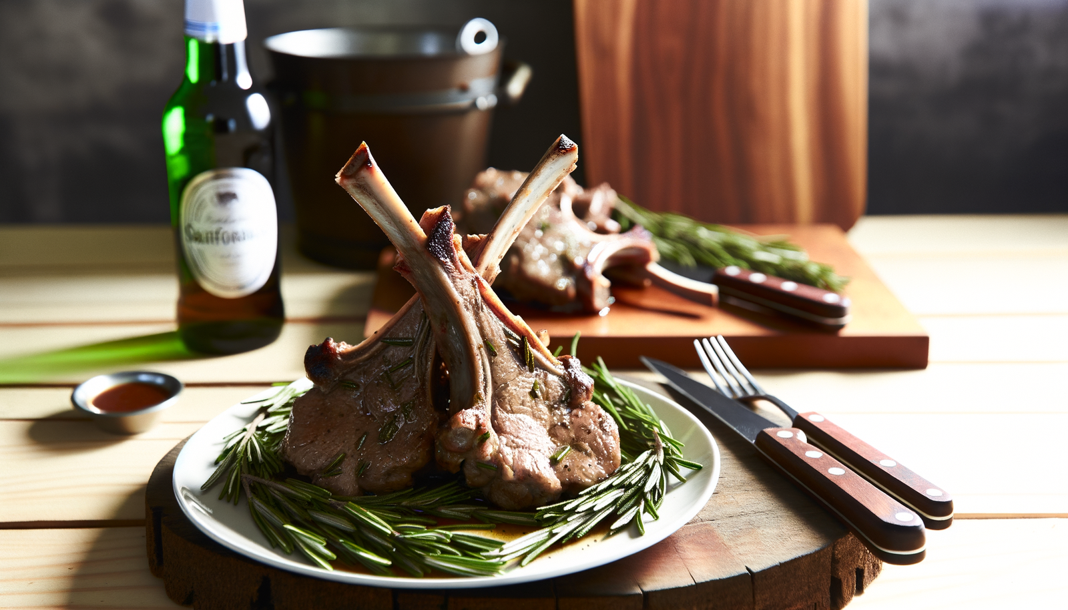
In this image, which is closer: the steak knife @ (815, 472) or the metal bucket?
the steak knife
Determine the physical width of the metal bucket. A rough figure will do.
167 millimeters
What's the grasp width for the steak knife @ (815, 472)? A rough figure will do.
20 millimeters
